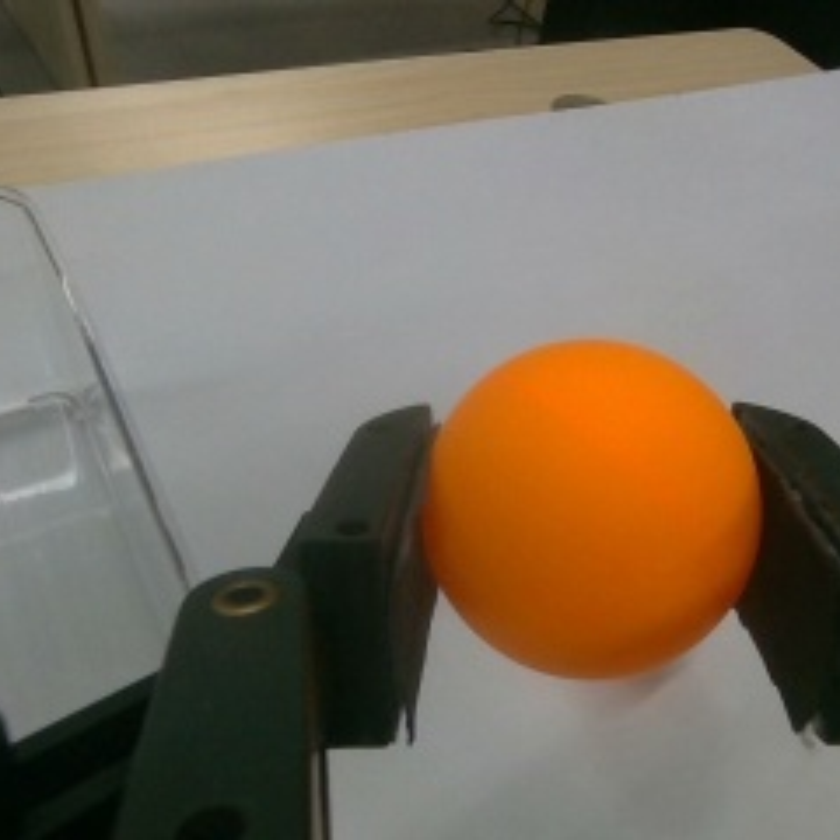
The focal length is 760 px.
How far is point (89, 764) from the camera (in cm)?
6.2
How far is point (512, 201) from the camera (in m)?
0.357
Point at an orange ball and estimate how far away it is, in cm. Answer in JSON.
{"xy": [593, 495], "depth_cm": 6.9}
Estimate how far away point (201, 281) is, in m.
0.283
